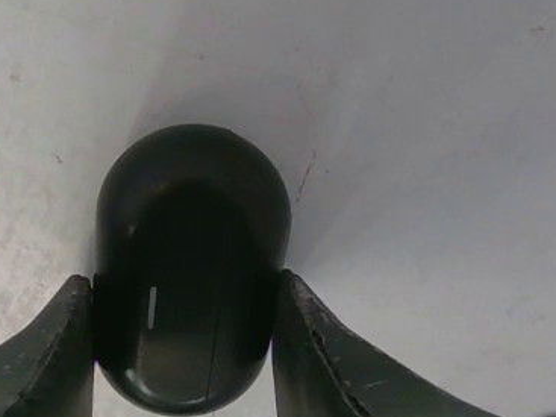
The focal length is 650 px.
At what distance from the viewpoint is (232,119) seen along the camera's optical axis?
5.47 inches

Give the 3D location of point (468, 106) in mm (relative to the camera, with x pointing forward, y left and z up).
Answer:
(146, -40, 22)

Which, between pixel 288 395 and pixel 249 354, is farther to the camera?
pixel 249 354

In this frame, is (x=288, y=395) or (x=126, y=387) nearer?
(x=288, y=395)

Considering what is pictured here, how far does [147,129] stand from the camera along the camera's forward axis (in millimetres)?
137

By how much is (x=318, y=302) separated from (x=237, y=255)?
0.018 metres

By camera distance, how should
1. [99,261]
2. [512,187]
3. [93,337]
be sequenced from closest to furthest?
[93,337] < [99,261] < [512,187]

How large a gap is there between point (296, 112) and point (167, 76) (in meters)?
0.028

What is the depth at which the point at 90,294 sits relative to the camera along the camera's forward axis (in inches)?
5.18

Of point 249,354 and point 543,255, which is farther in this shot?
point 543,255

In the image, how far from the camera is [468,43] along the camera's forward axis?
0.459ft

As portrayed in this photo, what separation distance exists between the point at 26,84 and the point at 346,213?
2.98 inches

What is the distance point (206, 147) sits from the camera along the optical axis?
127mm

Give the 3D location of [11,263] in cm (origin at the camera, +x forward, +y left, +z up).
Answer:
(14.5, 6.2, -1.3)

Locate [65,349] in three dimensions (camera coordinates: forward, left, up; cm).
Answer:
(9.6, 3.2, -2.1)

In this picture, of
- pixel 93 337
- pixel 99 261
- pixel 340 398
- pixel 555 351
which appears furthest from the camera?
pixel 555 351

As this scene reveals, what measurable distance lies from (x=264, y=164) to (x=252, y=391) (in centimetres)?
6.8

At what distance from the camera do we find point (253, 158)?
0.430 feet

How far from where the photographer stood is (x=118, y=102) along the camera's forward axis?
13.3 cm

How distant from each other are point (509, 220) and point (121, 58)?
0.314ft

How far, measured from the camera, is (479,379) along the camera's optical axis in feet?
0.587

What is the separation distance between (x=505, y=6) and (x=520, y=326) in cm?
8.0

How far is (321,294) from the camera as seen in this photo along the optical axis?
6.35 inches
